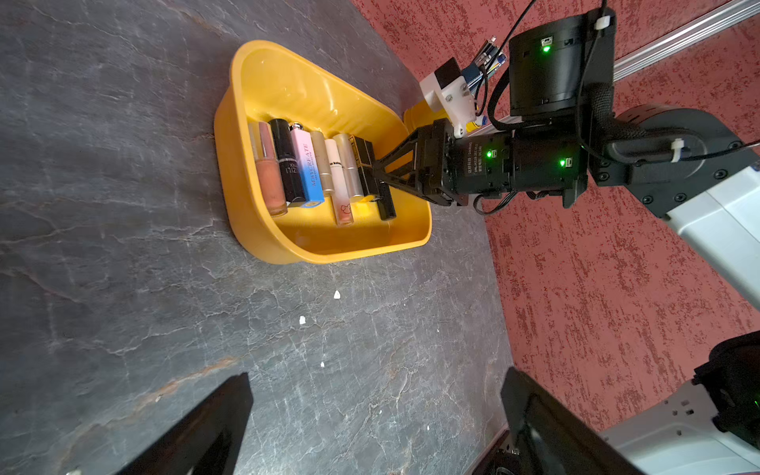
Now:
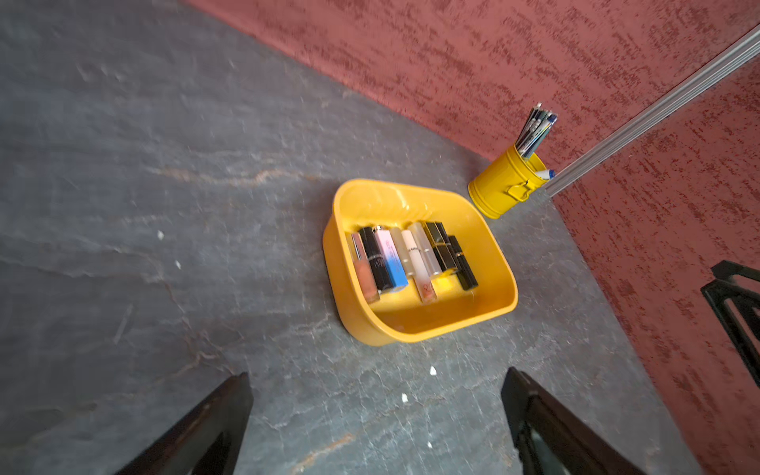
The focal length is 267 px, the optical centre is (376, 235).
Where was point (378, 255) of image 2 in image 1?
[291, 159]
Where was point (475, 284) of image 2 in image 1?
[393, 215]
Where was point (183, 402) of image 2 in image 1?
out of view
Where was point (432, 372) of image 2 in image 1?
[336, 296]
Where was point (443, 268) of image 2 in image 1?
[365, 193]
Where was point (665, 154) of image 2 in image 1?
hidden
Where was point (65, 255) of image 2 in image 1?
out of view
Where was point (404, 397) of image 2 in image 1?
[302, 319]
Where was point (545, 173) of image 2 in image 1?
[479, 119]
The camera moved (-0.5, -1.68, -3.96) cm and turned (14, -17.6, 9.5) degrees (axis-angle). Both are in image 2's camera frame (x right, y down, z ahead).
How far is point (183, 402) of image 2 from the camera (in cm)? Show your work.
Match in image 1: out of view, so can't triangulate
Depth by eye ≈ 18.1 cm
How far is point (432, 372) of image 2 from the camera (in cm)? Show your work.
Match in image 1: (336, 296)
Lens distortion: small, but non-square pixels can throw off triangulation
Depth by eye ≈ 29.4 cm
